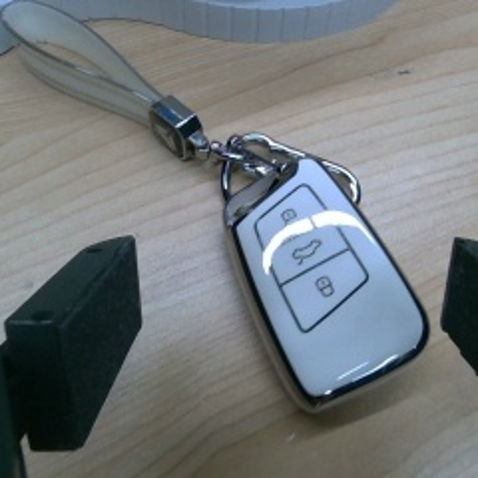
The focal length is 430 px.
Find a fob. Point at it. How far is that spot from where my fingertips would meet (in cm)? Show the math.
Where the fingertips would meet: at (288, 268), depth ≈ 11.4 cm
Fob: at (339, 321), depth ≈ 10.7 cm
Forward = object depth - fingertip depth = 10.7 - 11.4 = -0.7 cm
Right of the fingertips ≈ 1.2 cm
Down from the fingertips ≈ 1.3 cm
Straight-line distance = sqrt(forward^2 + right^2 + down^2) = sqrt((-0.7)^2 + 1.2^2 + 1.3^2) = 1.9 cm
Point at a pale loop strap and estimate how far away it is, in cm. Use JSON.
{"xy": [114, 88], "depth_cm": 14.6}
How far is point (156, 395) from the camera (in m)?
0.115
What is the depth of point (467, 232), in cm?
14.4
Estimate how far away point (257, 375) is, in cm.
11.9
